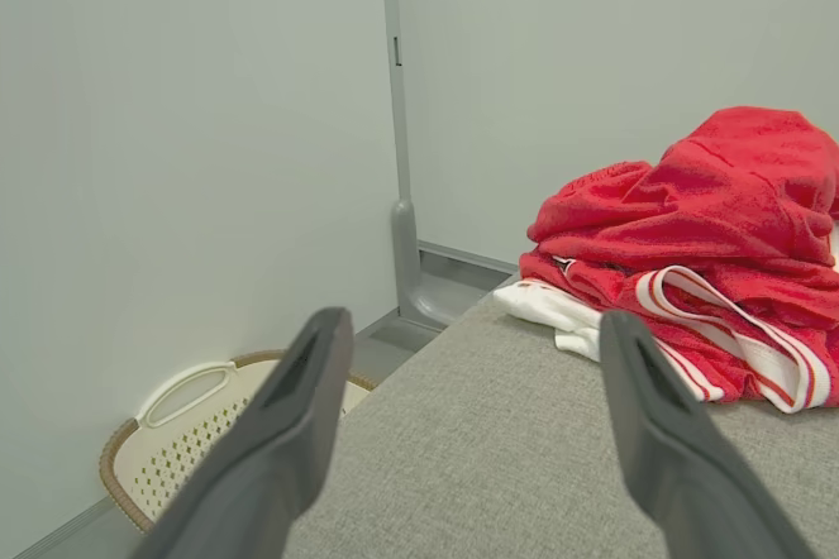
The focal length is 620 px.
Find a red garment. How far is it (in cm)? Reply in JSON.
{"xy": [685, 242], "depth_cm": 31.9}
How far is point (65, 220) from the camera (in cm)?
52.1
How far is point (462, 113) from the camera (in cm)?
99.7
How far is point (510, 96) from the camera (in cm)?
94.2
